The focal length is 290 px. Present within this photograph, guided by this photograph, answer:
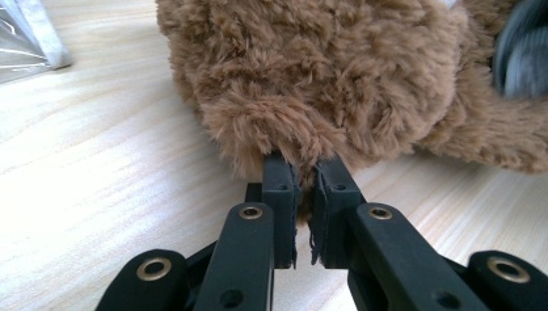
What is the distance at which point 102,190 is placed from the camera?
4.99 inches

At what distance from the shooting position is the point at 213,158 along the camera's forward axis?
15.2cm

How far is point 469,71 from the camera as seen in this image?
0.486ft

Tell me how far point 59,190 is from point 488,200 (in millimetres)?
252

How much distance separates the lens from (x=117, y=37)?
0.598 ft

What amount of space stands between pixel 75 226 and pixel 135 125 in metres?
0.06

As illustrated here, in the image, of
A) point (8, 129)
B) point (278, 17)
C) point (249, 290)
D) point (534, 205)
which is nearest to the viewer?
point (249, 290)

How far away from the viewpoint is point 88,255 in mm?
112

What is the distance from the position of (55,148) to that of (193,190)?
0.07 metres

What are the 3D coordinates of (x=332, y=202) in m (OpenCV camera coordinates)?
(0.015, 0.012, 0.074)

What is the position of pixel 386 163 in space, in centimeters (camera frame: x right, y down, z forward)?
(7.4, 0.5, 18.6)

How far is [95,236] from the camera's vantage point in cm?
11.6

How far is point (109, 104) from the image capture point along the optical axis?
153 mm

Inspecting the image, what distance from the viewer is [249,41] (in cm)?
9.1

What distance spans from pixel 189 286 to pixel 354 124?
2.64 inches

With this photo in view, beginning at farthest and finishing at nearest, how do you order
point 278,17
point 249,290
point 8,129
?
point 8,129 > point 278,17 > point 249,290

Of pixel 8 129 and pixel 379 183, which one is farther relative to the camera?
pixel 379 183

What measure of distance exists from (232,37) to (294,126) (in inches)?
1.38

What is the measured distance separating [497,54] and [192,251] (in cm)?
17.8

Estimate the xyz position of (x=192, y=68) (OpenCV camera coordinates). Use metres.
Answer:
(-0.030, -0.031, 0.103)

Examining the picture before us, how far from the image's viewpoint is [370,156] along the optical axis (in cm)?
9.9

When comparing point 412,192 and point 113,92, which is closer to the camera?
point 113,92

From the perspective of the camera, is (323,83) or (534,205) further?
(534,205)
